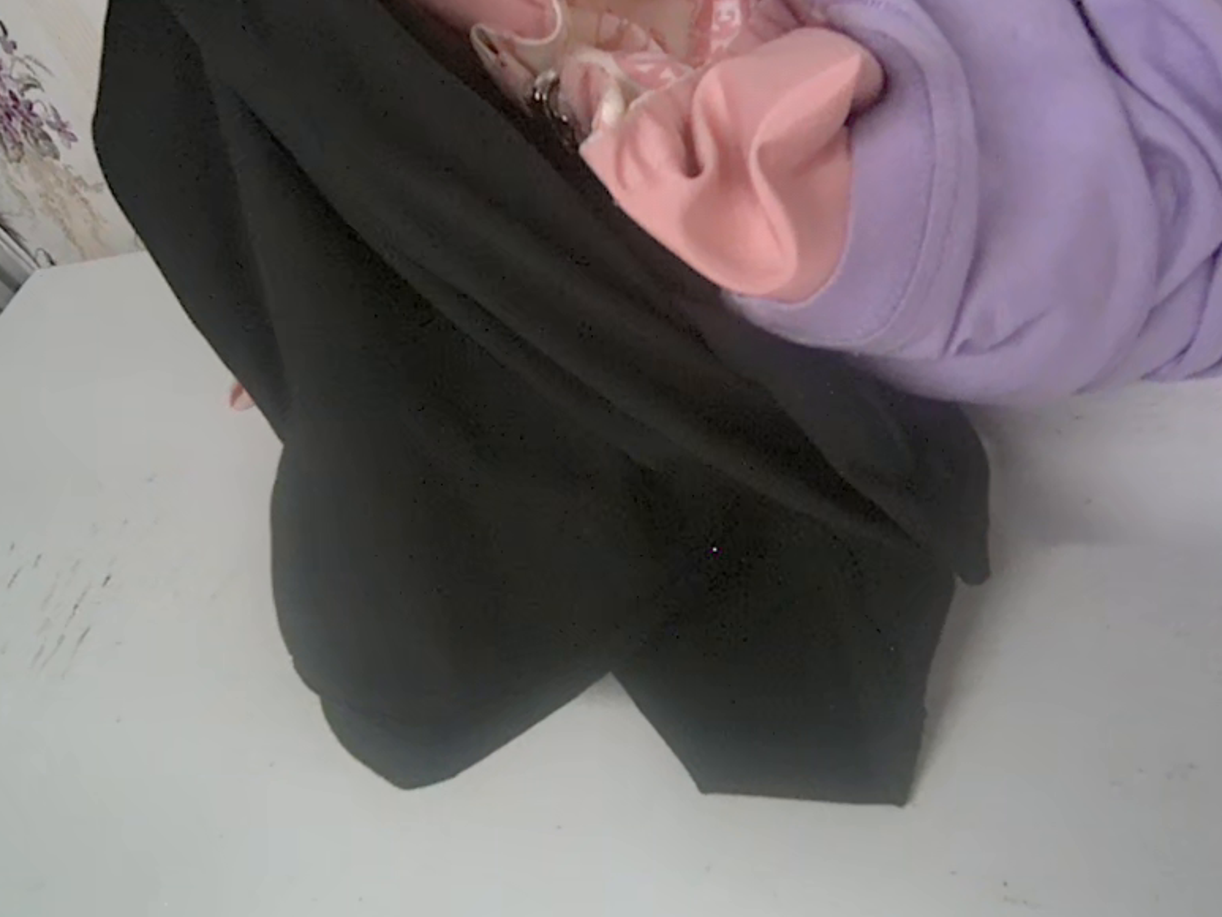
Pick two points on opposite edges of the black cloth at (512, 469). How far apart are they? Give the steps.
True span ≈ 25.2 cm
Edge pixels: (95, 136), (909, 786)
Span in pixels = √((909 − 95)² + (786 − 136)²) = 1042 px
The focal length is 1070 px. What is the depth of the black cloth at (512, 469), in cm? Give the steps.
Depth = focal length × true span / span in pixels = 1070 × 25.2 / 1042 = 25.9 cm
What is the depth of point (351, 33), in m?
0.22
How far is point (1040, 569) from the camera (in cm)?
30.2
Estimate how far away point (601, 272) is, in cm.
23.7
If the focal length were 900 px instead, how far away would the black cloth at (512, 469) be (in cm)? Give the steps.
Depth = focal length × true span / span in pixels = 900 × 25.2 / 1042 = 21.8 cm
